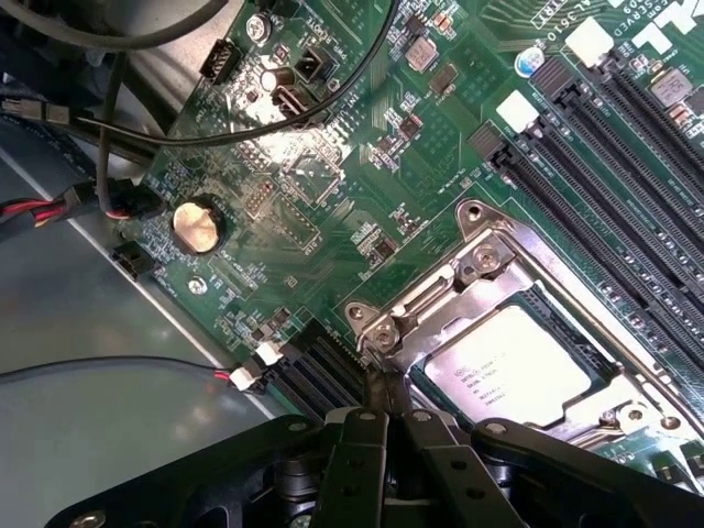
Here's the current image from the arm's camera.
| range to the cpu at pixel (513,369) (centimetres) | 14 |
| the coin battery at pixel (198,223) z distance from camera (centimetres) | 17 |
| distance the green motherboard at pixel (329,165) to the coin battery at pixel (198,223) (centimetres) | 6 |
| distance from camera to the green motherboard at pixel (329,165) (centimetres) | 15 |
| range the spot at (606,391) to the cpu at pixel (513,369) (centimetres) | 3 |
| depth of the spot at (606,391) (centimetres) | 14 |
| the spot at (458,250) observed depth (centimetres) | 14 |
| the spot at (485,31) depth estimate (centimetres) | 12 |
